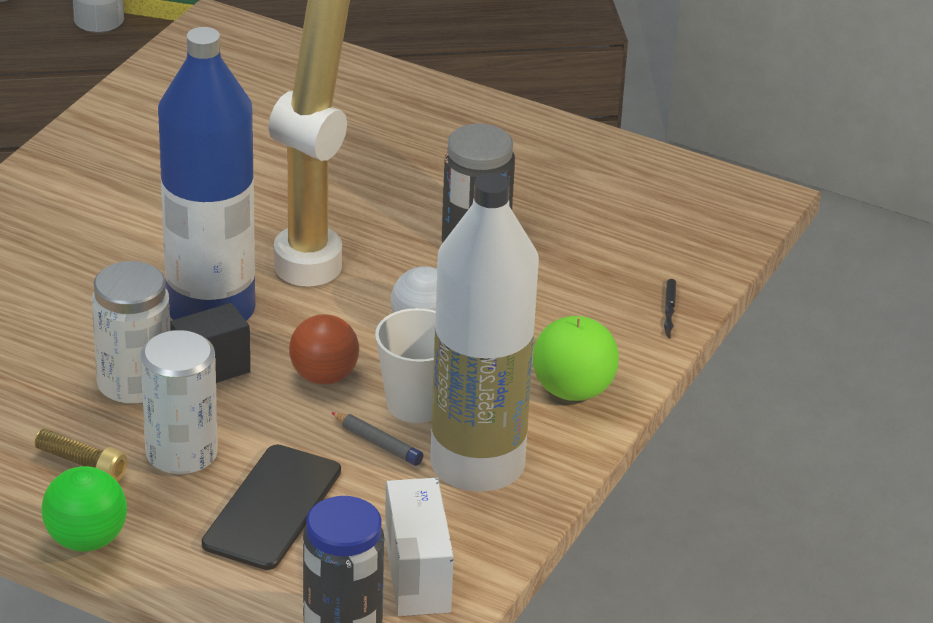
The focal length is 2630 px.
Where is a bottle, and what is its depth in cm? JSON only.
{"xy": [483, 343], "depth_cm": 228.7}
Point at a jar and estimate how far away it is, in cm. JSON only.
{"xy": [343, 562], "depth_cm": 216.2}
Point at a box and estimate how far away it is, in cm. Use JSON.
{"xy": [418, 546], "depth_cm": 223.2}
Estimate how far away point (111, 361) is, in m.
2.438
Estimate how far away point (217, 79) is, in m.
2.417
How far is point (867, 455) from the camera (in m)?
3.788
